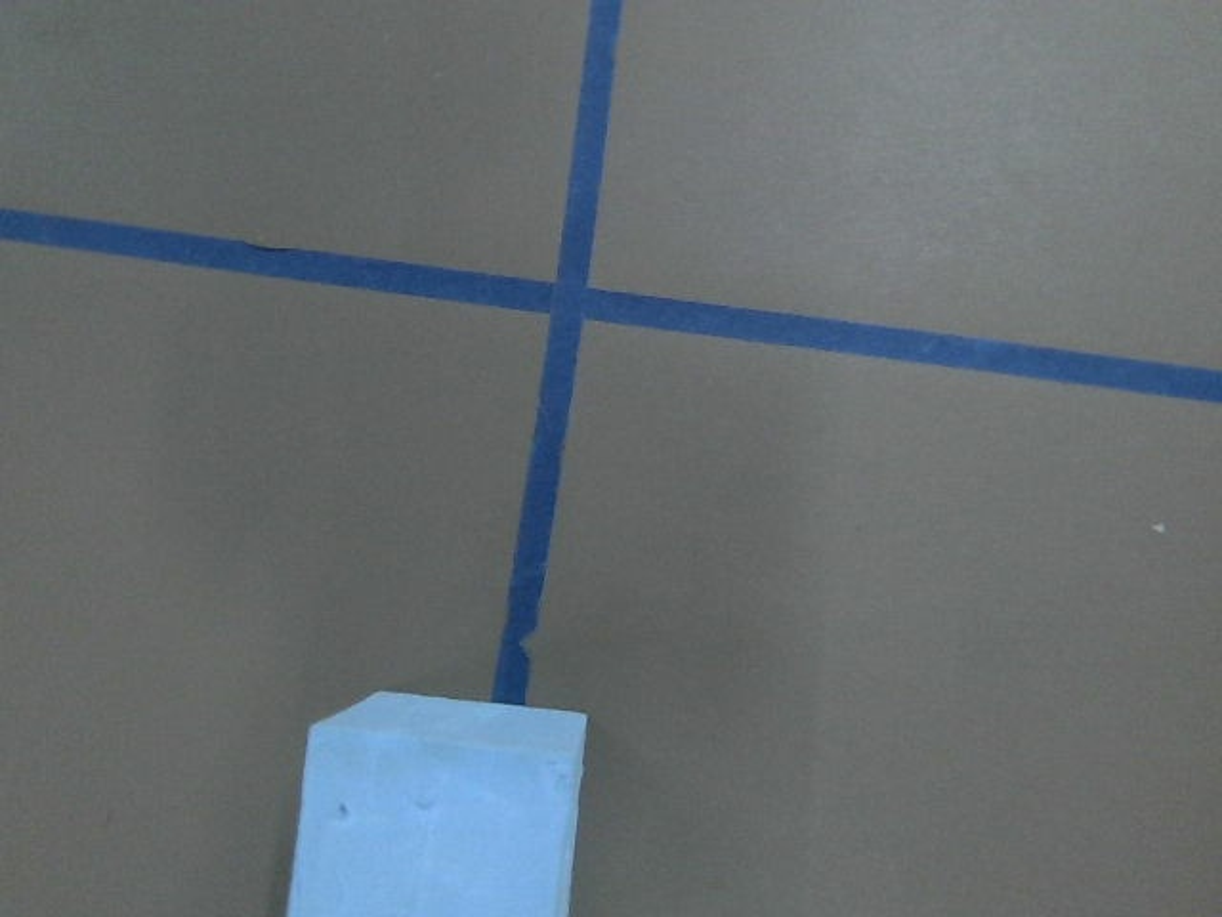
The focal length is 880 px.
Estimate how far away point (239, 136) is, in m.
0.274
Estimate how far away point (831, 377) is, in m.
0.262
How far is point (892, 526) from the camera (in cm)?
25.6
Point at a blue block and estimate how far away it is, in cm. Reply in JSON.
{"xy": [440, 803], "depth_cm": 18.9}
